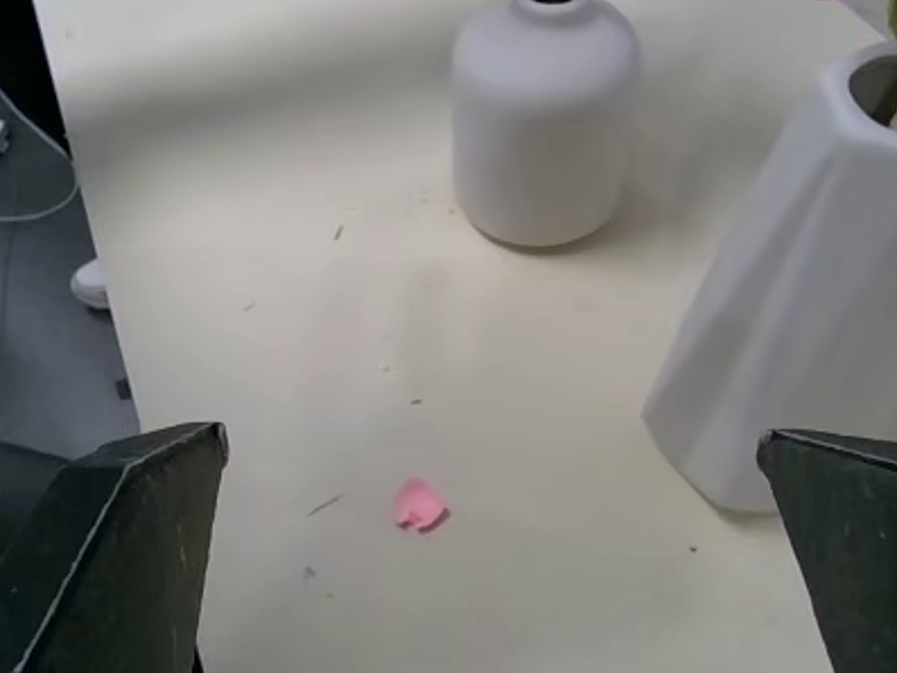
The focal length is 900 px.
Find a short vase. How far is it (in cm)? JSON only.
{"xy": [547, 116], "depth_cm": 31.4}
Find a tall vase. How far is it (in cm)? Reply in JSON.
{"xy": [828, 287], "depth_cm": 22.4}
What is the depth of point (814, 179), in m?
0.212
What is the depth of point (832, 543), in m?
0.089
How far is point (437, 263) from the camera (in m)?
0.369
